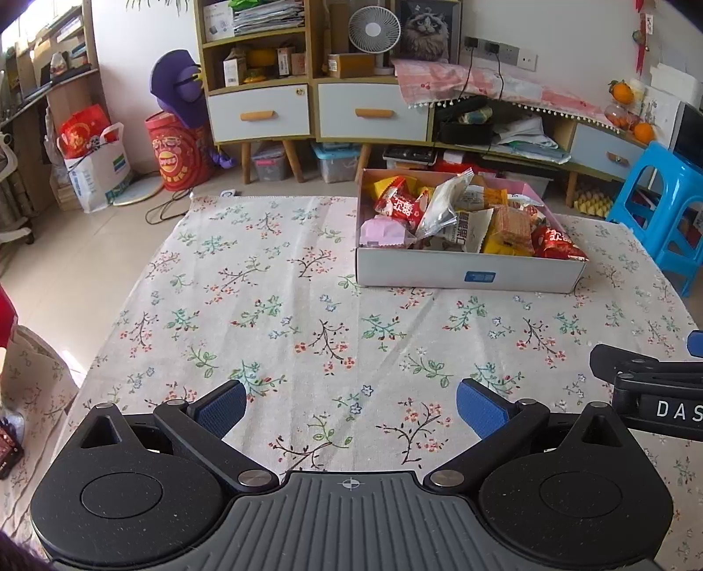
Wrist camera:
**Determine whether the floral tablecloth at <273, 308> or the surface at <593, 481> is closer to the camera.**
the surface at <593, 481>

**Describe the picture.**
A black gripper with blue pads reaches over a cloth-covered table holding an open box of packaged snacks, with a cabinet, a fan and blue stools in the room behind.

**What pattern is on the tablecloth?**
Floral

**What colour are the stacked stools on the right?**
Bright blue

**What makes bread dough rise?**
Gas from yeast

